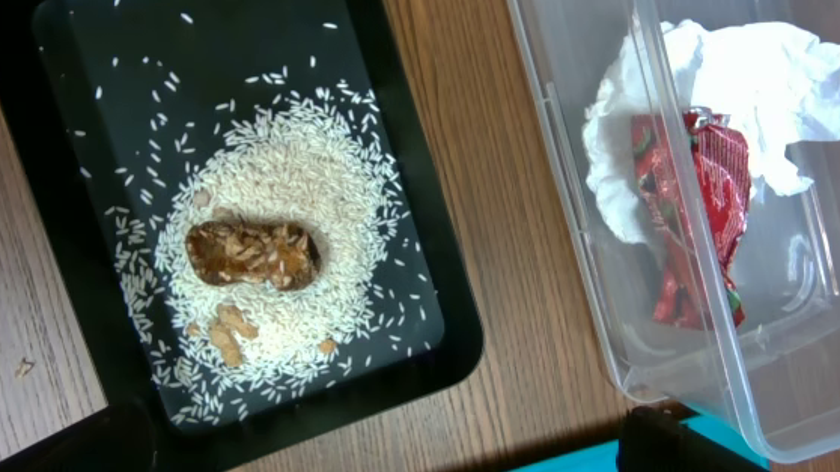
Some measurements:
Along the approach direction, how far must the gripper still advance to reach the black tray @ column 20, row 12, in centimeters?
Looks like 21 cm.
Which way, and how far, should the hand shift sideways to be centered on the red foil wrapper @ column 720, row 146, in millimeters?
Roughly 179 mm right for the red foil wrapper @ column 720, row 146.
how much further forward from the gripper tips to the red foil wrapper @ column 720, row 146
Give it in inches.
About 7 in.
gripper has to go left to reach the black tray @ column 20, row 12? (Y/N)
Y.
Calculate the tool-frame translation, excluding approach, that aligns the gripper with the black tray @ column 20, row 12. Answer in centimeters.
To center the black tray @ column 20, row 12 on the tool axis, the gripper moves 19 cm left and 7 cm up.
